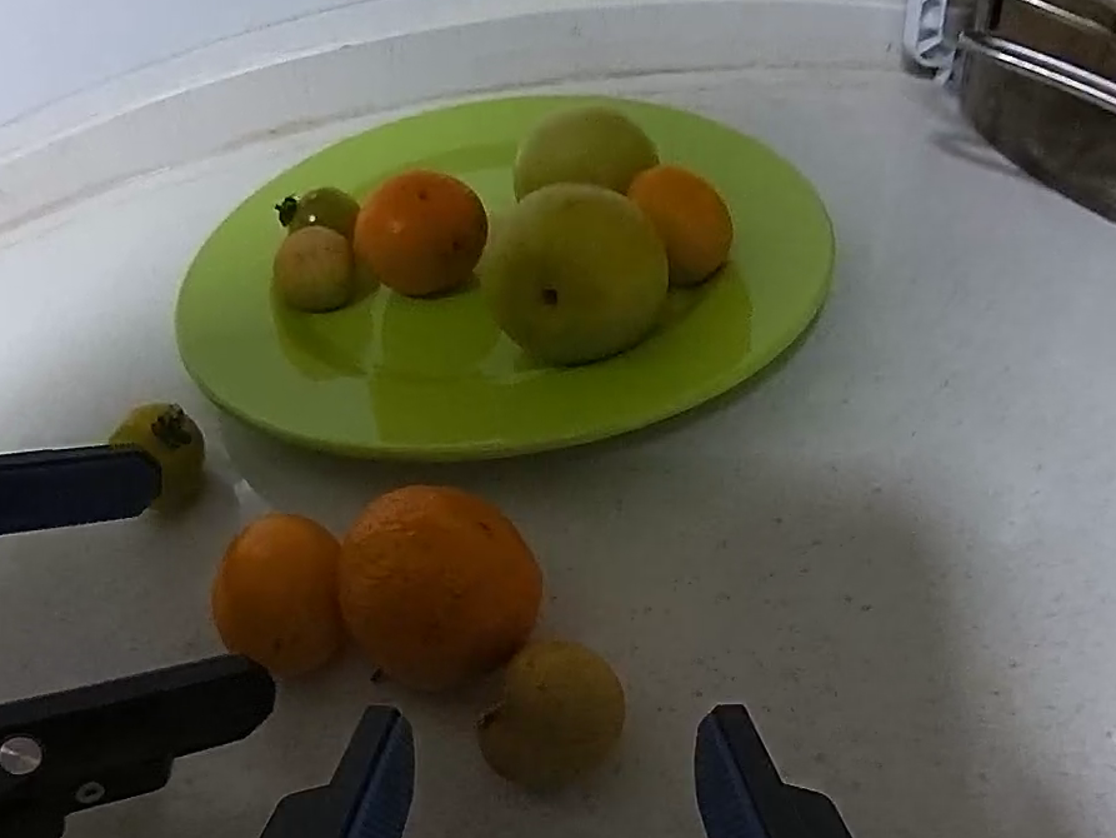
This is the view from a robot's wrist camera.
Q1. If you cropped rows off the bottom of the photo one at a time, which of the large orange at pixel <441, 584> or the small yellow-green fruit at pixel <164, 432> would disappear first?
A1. the large orange

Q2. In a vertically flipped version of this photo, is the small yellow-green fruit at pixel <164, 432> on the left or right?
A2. left

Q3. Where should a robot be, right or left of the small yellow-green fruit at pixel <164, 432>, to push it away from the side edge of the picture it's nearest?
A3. left

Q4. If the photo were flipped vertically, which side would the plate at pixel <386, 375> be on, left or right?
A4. left

